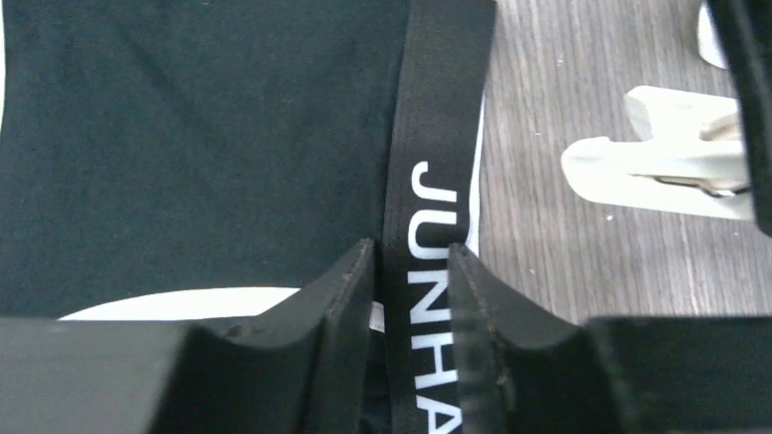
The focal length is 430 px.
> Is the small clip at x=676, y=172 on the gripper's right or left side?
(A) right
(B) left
A
